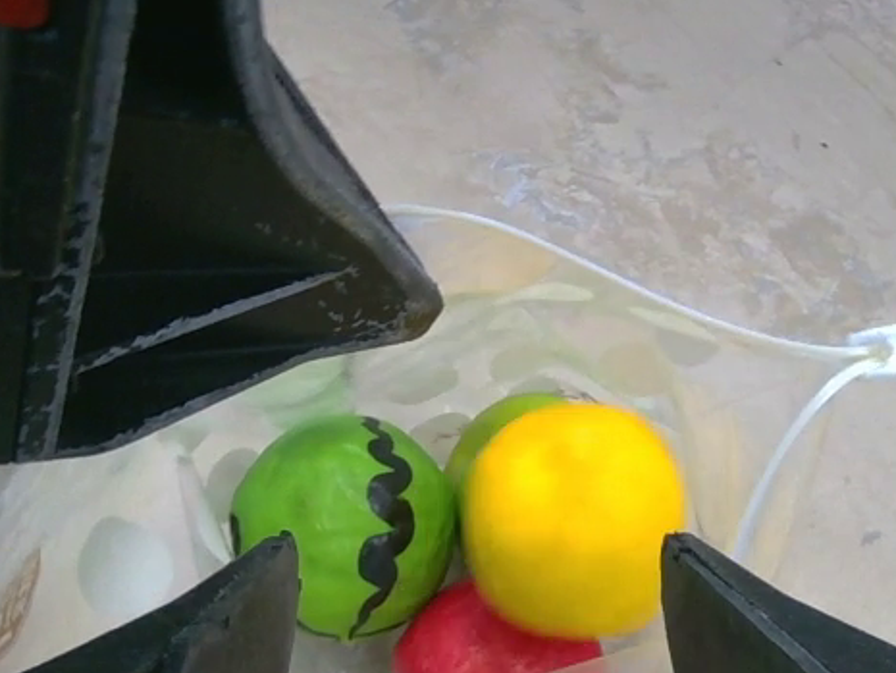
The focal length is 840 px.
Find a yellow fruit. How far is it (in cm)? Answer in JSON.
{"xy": [575, 484], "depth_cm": 25.0}
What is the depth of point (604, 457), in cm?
25.3
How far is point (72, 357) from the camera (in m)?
0.106
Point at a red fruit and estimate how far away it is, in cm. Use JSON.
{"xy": [467, 652], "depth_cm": 28.2}
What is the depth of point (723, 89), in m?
0.503
